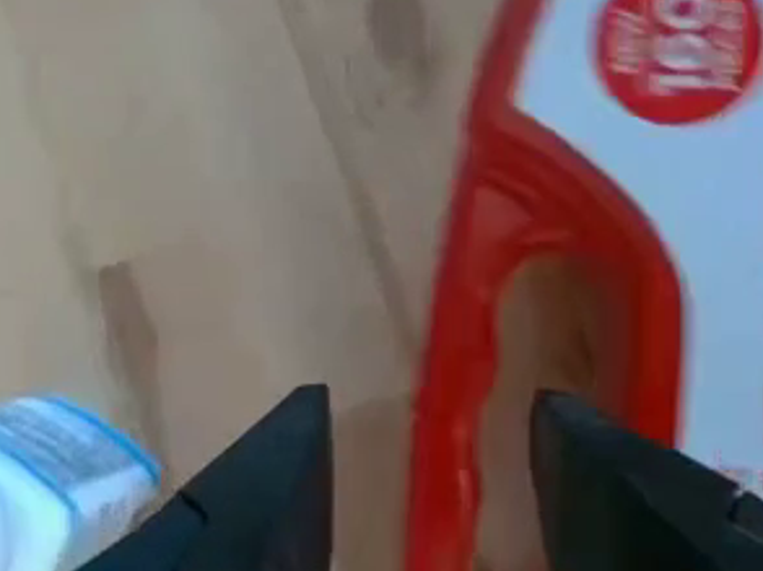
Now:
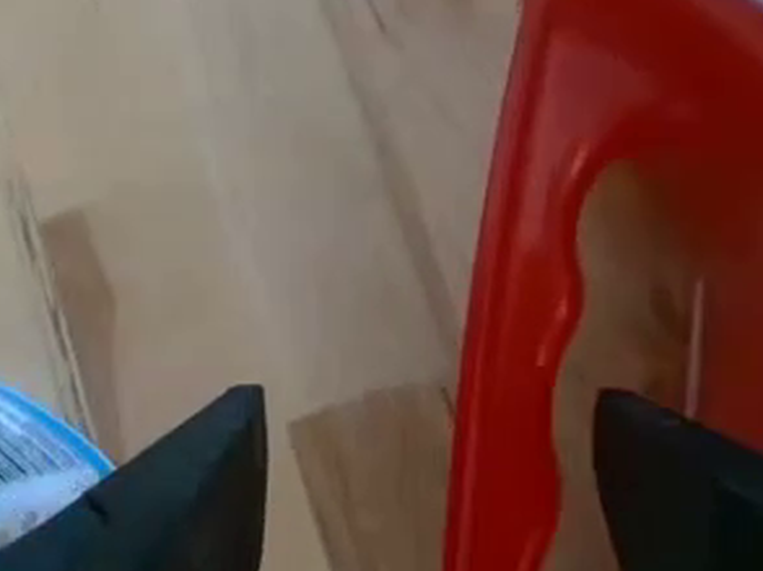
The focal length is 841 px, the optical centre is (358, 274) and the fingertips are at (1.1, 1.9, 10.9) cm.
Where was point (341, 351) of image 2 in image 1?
[332, 370]
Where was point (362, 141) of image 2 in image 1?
[347, 207]
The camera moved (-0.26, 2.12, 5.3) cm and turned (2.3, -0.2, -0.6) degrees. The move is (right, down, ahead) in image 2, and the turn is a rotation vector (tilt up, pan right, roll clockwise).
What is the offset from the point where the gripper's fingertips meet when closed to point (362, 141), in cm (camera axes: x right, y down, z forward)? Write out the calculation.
Same point in image 1: (347, 207)
Lens distortion: small
With the camera's turn undone = (347, 207) rotated by (-2.3, 0.2, 0.6) degrees = (350, 241)
Disparity in y = 241 - 141 = 100 px
Pixels from centre = 241 - 274 = -33 px
Depth = (focal length · move down - pixels from centre · move ahead) / disparity = (841 · 2.12 - (-33) · 5.3) / 100 = (1782.92 - (-174.9)) / 100 = 1957.82 / 100 = 19.6 cm
Right of the camera = (x - centre x) · depth / focal length = (362 - 358) · 19.6 / 841 = 0.1 cm
Down from the camera = (y - centre y) · depth / focal length = (141 - 274) · 19.6 / 841 = -3.1 cm
Offset = (right, down, depth) - fingertips = (0.1, -3.1, 19.6) - (1.1, 1.9, 10.9) = (-1.0, -5.0, 8.7) cm
Between the fingers? no
